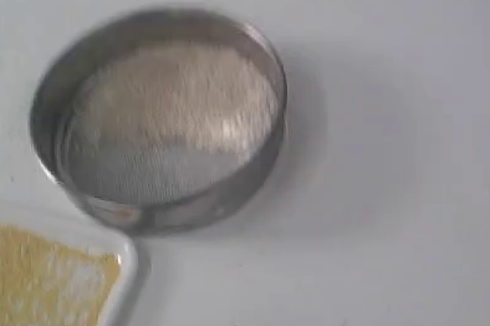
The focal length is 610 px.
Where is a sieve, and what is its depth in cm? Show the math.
Pixel: (168, 182)
Edges: (30, 120), (282, 120)
Size in the image = 282 − 30 = 252 px
Actual size ≈ 21.0 cm
Distance = focal length × actual size ÷ size in the image = 610 × 21.0 ÷ 252 = 50.8 cm
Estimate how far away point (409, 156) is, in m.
0.506
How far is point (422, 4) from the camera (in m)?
0.604
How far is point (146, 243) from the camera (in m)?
0.483
